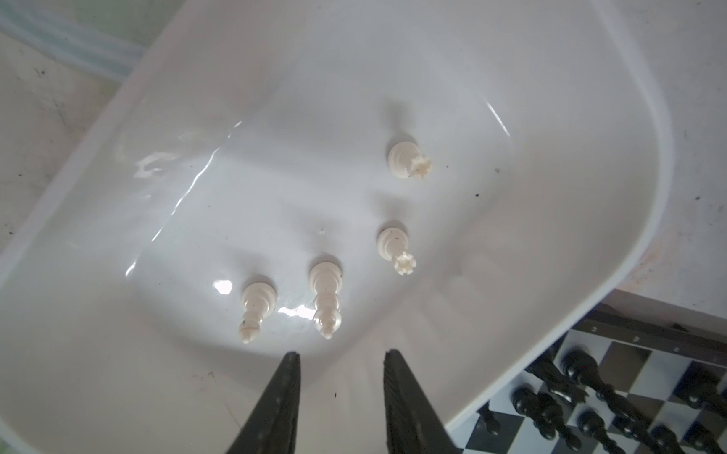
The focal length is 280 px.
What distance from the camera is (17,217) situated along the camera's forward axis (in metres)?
0.14

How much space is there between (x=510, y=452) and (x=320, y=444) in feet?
0.45

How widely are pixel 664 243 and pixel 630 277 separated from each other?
0.092 feet

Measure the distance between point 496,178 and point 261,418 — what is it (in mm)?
153

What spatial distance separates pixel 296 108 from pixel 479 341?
0.442ft

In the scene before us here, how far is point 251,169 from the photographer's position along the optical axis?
0.14 metres

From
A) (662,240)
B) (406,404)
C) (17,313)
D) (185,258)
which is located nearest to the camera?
(406,404)

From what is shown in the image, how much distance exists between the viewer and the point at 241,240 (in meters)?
0.15

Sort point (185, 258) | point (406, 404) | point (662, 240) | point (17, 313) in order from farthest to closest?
point (662, 240) → point (185, 258) → point (17, 313) → point (406, 404)

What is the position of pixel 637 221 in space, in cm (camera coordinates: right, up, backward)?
(10.0, 0.3, -11.2)

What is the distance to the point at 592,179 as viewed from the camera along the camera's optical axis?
4.86 inches

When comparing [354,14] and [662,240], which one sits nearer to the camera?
[354,14]

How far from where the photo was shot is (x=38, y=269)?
9.3cm

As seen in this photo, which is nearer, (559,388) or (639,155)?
(639,155)

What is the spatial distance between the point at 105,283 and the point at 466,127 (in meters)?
0.20

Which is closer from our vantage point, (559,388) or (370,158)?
(370,158)

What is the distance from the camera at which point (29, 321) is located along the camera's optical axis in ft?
0.34

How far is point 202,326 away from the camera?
0.17 m

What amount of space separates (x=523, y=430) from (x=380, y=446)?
12.4 cm

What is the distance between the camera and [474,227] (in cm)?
16.8

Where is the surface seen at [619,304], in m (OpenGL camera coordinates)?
(0.171, -0.048, -0.207)

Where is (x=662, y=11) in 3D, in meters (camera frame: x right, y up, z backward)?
(0.156, 0.106, -0.154)

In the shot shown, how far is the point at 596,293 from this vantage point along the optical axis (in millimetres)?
116
